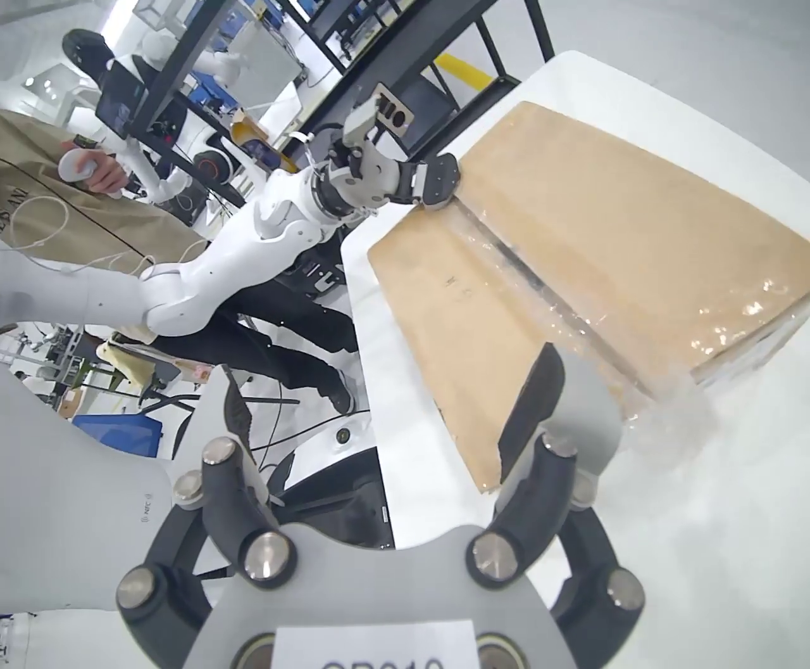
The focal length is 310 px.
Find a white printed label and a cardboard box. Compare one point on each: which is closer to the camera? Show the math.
White printed label: pixel (420, 644), depth ≈ 4.9 cm
Cardboard box: pixel (659, 275), depth ≈ 18.0 cm
Compare the depths: 4.9 < 18.0
Closer to the camera: white printed label
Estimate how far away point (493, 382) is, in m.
0.230
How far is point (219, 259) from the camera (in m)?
0.452
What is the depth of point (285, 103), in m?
1.601
